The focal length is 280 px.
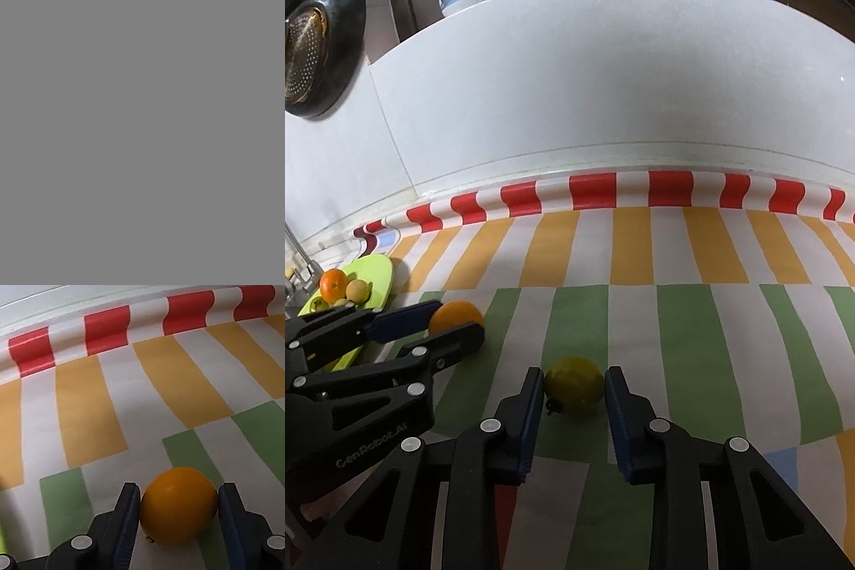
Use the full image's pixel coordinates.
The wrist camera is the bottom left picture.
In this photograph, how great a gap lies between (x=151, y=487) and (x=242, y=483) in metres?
0.06

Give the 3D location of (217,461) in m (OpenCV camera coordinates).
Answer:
(0.043, 0.020, 0.154)

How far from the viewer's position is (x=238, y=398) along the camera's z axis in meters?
0.18

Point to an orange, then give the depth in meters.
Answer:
[178,505], 0.108 meters

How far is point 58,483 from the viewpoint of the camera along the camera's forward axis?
15.6 cm

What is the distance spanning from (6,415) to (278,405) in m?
0.20

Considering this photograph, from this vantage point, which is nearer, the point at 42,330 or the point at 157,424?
the point at 157,424

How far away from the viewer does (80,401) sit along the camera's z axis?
0.20 meters

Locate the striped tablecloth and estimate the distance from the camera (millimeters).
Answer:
(273, 393), 186 millimeters

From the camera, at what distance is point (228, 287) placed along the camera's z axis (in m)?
0.23

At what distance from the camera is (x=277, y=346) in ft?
0.74

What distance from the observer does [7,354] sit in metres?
0.20

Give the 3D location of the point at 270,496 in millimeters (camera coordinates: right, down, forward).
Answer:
(68, 38, 135)

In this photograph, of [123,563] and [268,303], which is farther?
[268,303]

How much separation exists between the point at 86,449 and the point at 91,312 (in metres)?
0.11

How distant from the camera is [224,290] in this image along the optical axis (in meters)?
0.23

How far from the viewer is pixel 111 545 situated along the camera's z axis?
3.16 inches

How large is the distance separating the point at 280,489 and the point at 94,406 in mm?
133

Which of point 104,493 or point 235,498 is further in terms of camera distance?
point 104,493
